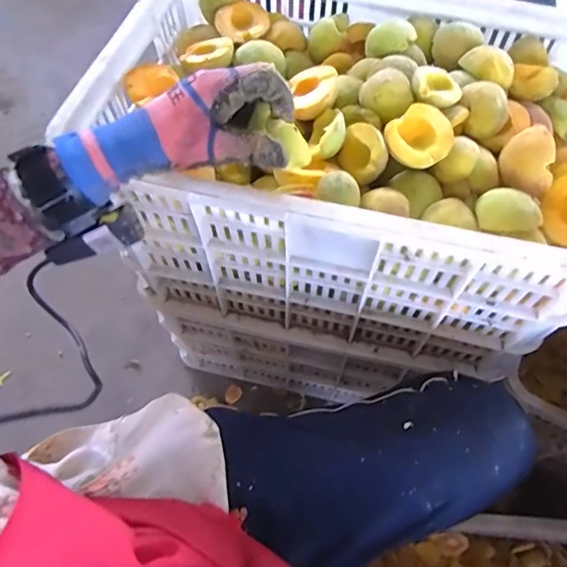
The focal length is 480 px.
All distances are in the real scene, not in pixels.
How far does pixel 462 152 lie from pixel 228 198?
8.60 inches

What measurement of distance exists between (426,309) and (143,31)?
16.58 inches

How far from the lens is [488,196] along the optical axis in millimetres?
412

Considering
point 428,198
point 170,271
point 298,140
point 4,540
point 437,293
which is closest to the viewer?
point 4,540

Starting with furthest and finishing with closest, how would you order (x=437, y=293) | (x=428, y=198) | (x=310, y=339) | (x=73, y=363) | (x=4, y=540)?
(x=73, y=363) > (x=310, y=339) > (x=437, y=293) > (x=428, y=198) > (x=4, y=540)

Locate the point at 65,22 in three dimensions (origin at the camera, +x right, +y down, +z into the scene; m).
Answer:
(-0.670, -0.808, 1.461)

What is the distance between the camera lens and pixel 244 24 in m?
0.537

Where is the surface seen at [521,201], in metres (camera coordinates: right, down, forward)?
(0.208, -0.072, 0.394)

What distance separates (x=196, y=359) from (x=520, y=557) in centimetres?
60.0

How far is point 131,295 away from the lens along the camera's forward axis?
1002 mm

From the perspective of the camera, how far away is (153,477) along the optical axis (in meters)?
0.416

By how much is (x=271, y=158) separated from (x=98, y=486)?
280 millimetres

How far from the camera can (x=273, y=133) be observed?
34.6 cm

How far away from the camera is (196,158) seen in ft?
1.116

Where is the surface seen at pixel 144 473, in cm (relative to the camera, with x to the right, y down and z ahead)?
(-11.2, 15.3, 41.4)

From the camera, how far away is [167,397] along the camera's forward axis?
1.457 ft

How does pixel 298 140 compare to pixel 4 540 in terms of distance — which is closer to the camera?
pixel 4 540

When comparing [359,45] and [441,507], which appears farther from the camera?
[359,45]

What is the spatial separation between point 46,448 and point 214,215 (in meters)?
0.246

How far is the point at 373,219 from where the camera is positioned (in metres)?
0.369

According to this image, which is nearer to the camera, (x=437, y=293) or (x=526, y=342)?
(x=437, y=293)

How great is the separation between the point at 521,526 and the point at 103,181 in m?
0.585

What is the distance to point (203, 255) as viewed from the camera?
1.685 ft
